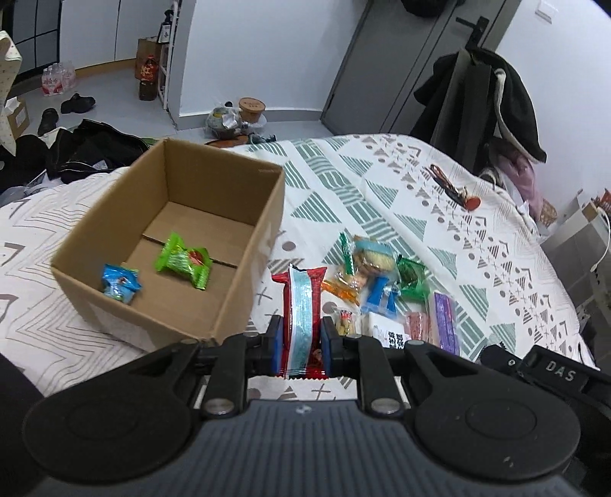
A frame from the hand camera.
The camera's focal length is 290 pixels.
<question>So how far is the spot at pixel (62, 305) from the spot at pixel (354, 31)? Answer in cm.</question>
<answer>170.6</answer>
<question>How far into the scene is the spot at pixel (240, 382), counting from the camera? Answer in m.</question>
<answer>0.070</answer>
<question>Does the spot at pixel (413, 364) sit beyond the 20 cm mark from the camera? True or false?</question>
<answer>false</answer>
